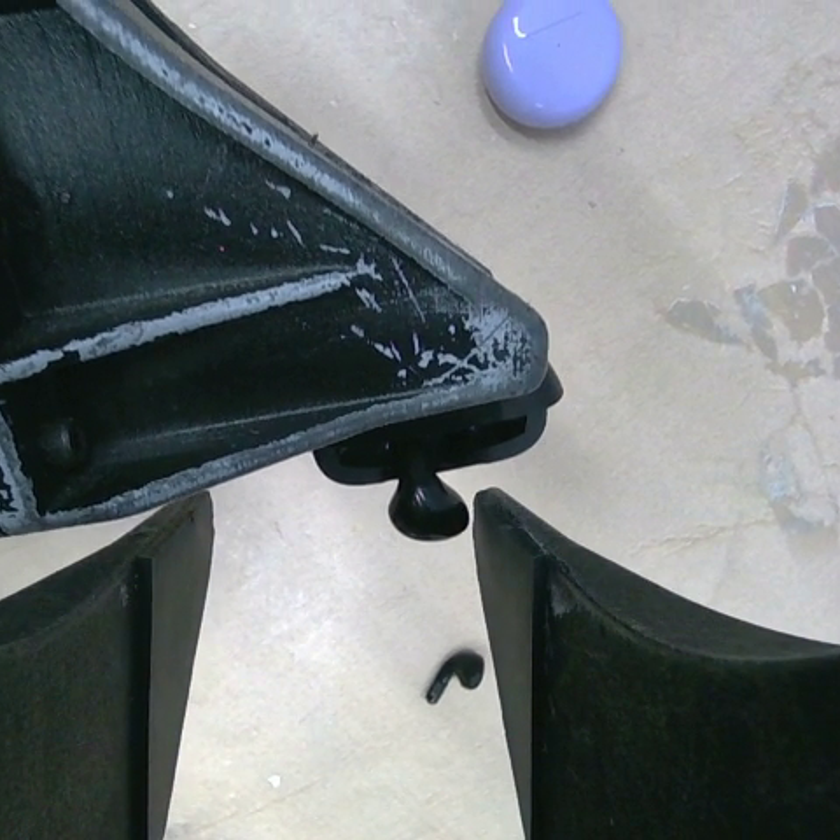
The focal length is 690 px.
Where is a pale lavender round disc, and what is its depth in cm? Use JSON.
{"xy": [552, 51], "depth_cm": 24.0}
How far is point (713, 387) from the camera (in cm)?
28.2
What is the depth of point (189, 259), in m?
0.09
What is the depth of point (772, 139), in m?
0.26
